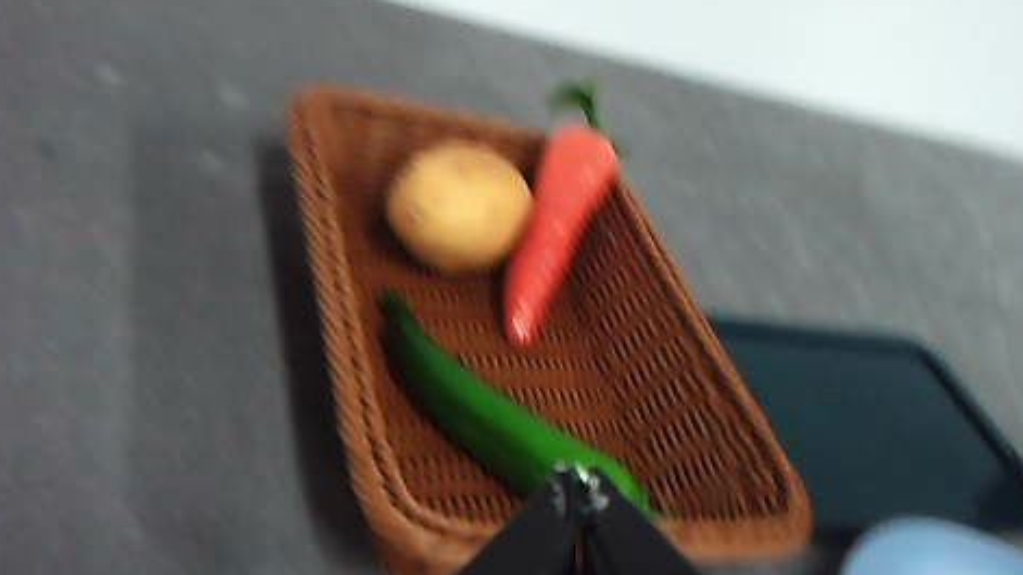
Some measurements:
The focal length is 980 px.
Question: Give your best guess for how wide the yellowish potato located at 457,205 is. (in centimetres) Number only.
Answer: 6.9

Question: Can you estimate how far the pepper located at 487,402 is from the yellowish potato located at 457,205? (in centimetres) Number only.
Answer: 10.9

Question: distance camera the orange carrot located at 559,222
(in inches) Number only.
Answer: 20.3

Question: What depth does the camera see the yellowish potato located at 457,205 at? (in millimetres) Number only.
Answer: 472

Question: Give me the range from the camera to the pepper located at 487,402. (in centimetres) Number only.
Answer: 41.2

